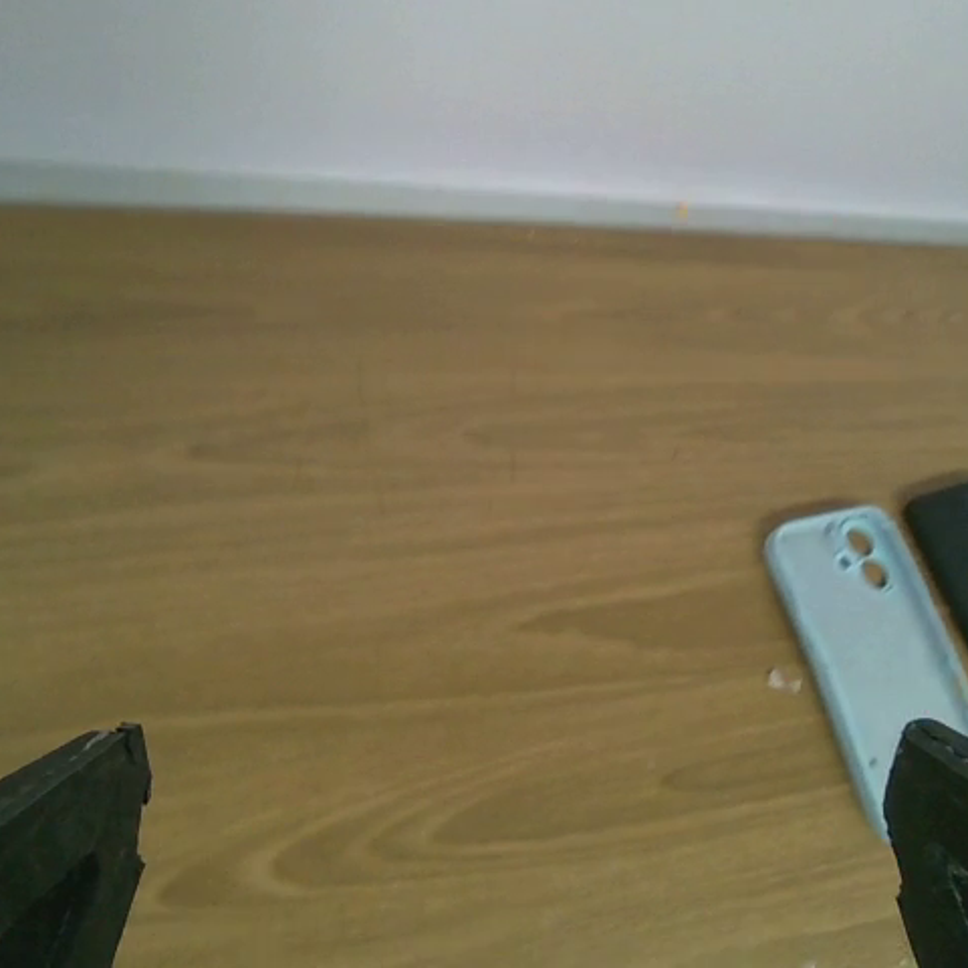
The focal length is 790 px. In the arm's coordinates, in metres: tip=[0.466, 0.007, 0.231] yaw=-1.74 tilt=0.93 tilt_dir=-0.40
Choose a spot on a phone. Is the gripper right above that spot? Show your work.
Phone: pixel (848, 579)
Spot straight below the gripper: (342, 841)
Offset right in the image ≈ 0.237 m
Offset up in the image ≈ 0.119 m
Image right, in the arm's axes = (cos(yaw), sin(yaw)) = (cos(-1.74), sin(-1.74)) = (-0.168, -0.986)
Image up, in the arm's axes = (-sin(yaw), cos(yaw)) = (0.986, -0.168)
Move = offset right × image right + offset up × image up = 0.237 × (-0.168, -0.986) + 0.119 × (0.986, -0.168) = (0.078, -0.254) m
Goal = tip + move = (0.466, 0.007) + (0.078, -0.254) = (0.544, -0.247) m
Distance to move = √(0.078² + (-0.254)²) = 0.266 m
Lined up (within 0.02 m)? 0.266 ≥ 0.02, so no
